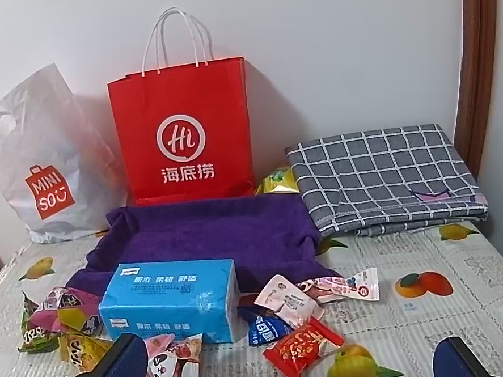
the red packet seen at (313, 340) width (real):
4.0cm.
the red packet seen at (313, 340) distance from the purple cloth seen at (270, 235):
24.2cm.
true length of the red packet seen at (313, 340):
6.9cm.
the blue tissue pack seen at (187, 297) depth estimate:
36.0cm.
